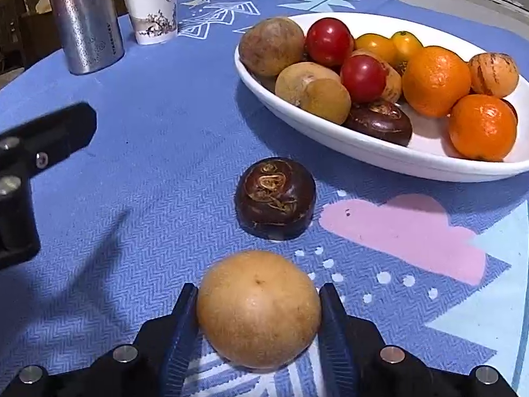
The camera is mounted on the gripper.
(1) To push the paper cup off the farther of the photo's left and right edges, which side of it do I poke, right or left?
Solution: left
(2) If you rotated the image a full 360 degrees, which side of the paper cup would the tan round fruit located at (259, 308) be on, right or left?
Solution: right
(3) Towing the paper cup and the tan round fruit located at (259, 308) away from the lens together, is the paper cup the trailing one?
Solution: no
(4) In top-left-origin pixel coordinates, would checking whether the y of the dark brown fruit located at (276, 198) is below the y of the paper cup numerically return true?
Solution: no
